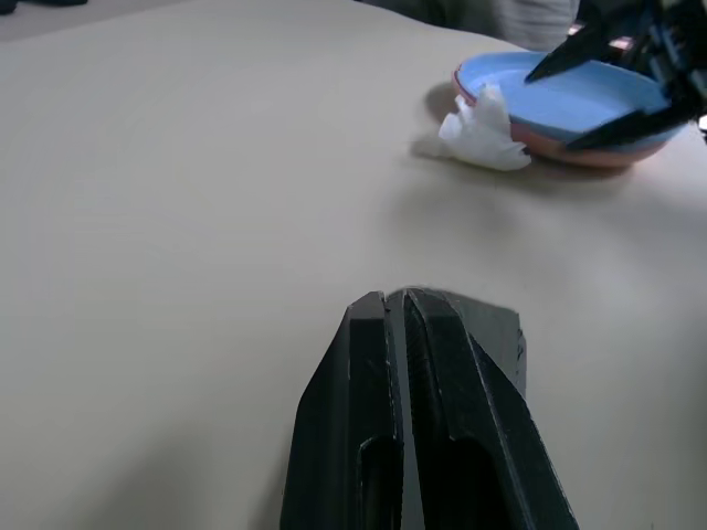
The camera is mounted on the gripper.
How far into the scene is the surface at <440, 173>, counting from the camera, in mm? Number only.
304
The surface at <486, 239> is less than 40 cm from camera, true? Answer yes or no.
yes
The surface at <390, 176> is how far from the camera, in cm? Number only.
29.2
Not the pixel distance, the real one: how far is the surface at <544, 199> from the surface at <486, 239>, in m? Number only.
0.074
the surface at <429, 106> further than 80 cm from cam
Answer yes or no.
no
